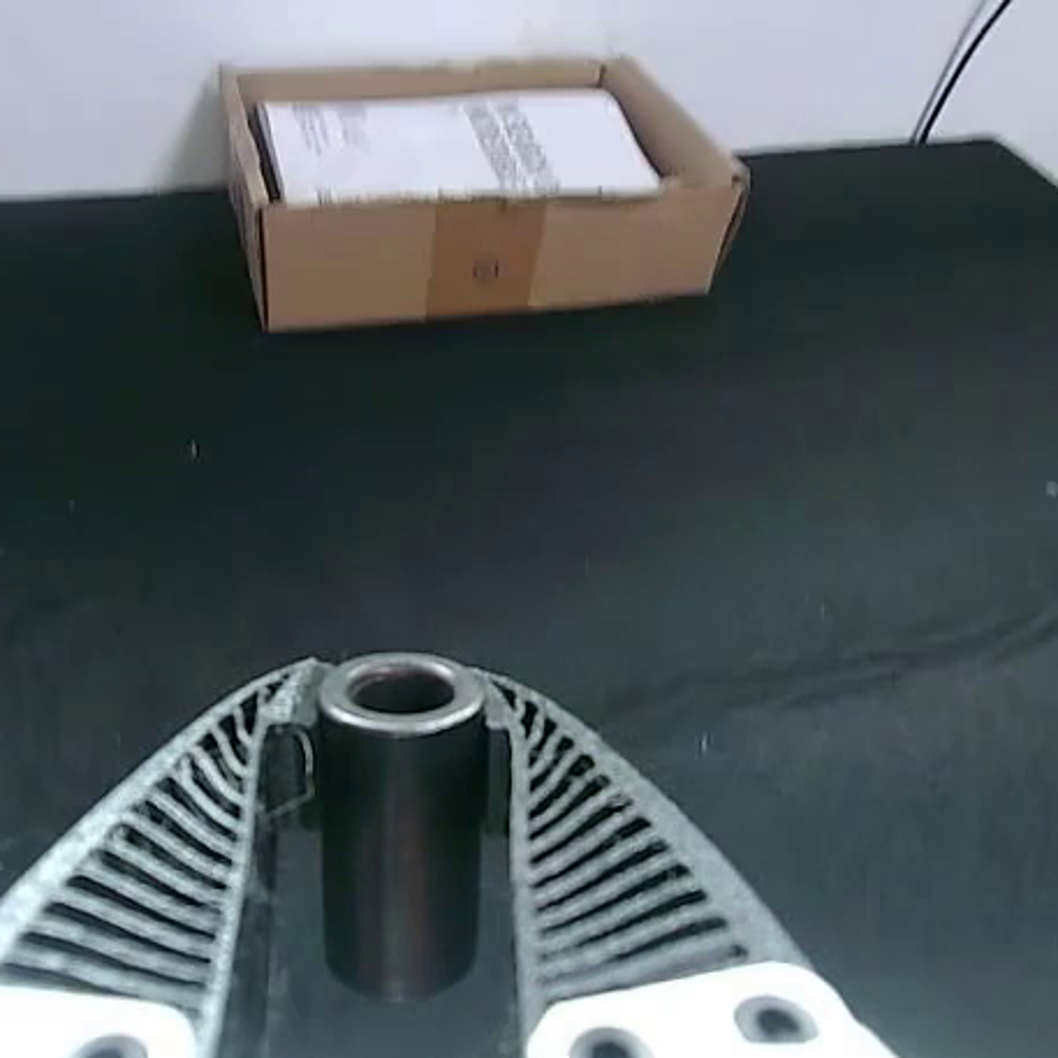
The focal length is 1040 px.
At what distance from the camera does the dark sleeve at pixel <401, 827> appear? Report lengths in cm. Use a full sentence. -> The camera is separated from the dark sleeve at pixel <401, 827> by 11.6 cm.
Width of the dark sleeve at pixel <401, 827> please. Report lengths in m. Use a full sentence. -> The dark sleeve at pixel <401, 827> is roughly 0.019 m across.
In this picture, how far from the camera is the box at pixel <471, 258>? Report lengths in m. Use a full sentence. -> Relative to the camera, the box at pixel <471, 258> sits at a depth of 0.380 m.
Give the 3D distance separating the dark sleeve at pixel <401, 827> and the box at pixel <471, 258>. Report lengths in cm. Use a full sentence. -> Measured in 3D, the distance from the dark sleeve at pixel <401, 827> to the box at pixel <471, 258> is 29.7 cm.
